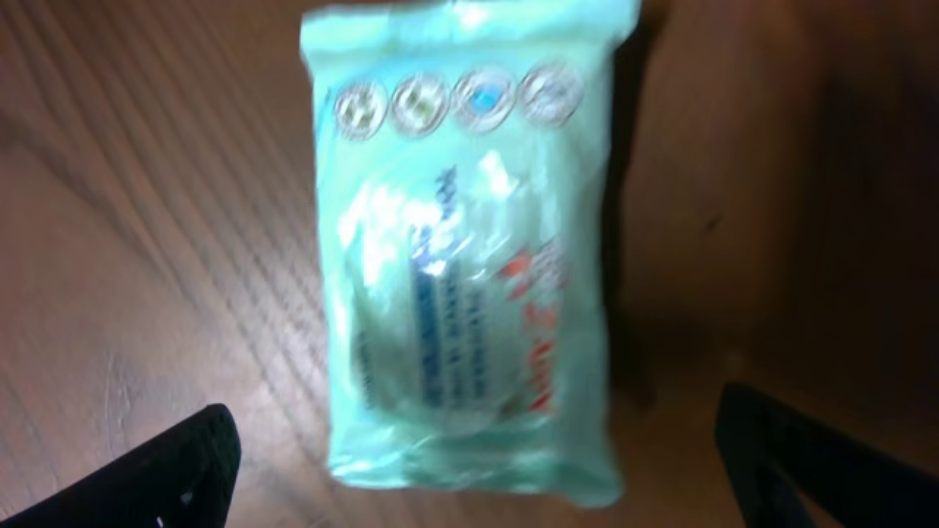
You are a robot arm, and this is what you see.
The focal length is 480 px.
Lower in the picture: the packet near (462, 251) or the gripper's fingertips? the gripper's fingertips
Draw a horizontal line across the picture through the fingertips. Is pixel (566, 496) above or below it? below
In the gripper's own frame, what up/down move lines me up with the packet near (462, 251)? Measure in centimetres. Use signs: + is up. 3
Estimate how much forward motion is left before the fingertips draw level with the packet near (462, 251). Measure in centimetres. 3
